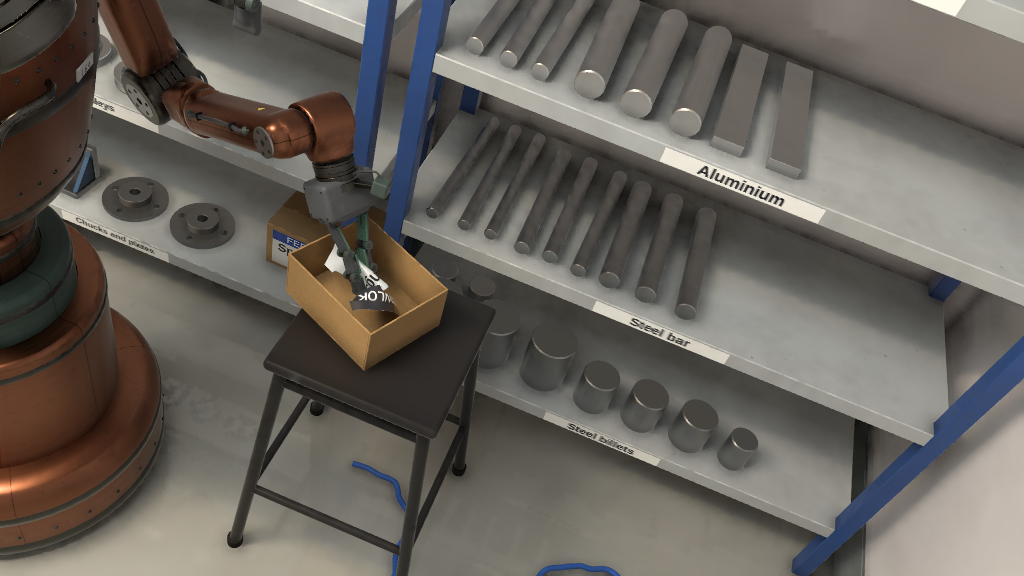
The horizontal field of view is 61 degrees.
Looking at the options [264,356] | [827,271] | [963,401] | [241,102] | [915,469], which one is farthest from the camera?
[264,356]

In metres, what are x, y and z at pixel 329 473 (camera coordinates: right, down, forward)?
(-0.388, 0.394, 1.856)

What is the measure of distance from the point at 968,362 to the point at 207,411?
159.2cm

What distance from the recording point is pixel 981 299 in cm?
182.2

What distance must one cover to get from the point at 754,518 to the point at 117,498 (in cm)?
137.1

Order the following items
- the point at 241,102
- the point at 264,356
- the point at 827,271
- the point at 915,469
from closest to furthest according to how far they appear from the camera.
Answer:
the point at 241,102, the point at 915,469, the point at 827,271, the point at 264,356

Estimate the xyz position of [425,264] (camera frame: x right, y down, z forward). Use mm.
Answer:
(-203, -55, 2053)

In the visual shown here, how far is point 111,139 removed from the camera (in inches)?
82.38

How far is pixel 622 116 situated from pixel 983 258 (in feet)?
1.931

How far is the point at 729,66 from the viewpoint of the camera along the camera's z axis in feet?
5.063

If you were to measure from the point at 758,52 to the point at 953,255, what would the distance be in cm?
49.9

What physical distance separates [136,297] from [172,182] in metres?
0.282

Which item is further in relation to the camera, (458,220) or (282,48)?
(282,48)

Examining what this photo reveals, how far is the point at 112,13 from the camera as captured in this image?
128.5 centimetres

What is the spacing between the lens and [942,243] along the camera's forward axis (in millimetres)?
1328

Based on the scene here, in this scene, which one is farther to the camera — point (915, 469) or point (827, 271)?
point (827, 271)

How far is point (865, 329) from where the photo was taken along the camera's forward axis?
170.6cm

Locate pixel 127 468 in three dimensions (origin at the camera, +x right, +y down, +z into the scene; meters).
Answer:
(-0.720, 0.338, 1.635)

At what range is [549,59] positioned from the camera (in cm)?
136.9

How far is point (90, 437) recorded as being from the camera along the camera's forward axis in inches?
61.97

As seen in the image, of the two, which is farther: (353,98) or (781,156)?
(353,98)

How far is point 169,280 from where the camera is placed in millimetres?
2101

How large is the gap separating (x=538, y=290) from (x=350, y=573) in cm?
76.5
